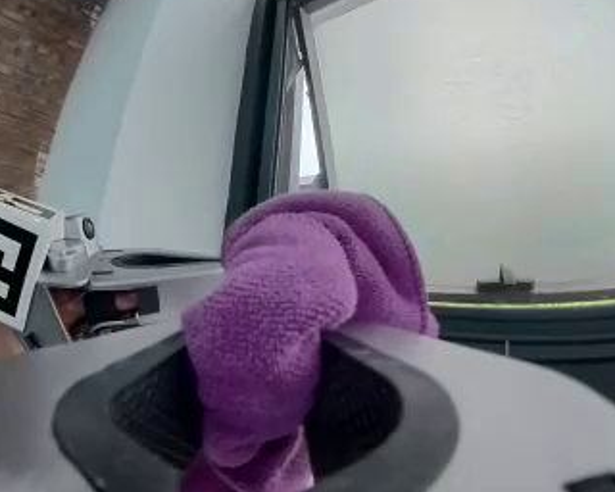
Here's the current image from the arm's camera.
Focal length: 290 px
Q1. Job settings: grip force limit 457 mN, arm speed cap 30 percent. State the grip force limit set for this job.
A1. 457 mN

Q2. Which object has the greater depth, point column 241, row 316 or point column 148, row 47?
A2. point column 148, row 47

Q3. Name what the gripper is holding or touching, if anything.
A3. A purple cloth

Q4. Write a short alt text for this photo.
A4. A purple cloth bunched up at a gripper's dark-rimmed opening, in front of a frosted window.

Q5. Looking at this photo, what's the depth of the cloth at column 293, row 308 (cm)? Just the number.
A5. 8.4

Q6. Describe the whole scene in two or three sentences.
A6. A purple, towel-like cloth is bunched up in the middle of the view, partly inside a dark-rimmed opening in a pale grey surface. Behind it are a frosted window with a dark frame, a narrow open pane and a pale wall. On the left are some brick, a black-and-white printed marker and a small white device.

